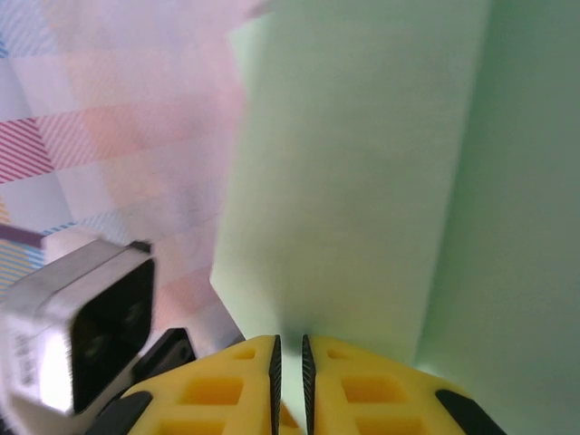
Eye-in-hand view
Who's closer to the camera, the spot at (x=90, y=129) or the spot at (x=394, y=47)?

spot at (x=394, y=47)

Who's closer to the camera, the spot at (x=293, y=376) or the spot at (x=529, y=411)?

spot at (x=529, y=411)

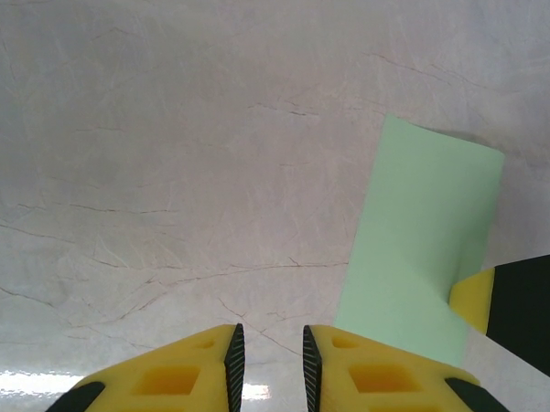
Who's closer to the camera, the spot at (x=100, y=20) or the spot at (x=258, y=371)?

spot at (x=100, y=20)

Who's closer to the camera, the spot at (x=115, y=47) or the spot at (x=283, y=22)?

spot at (x=115, y=47)

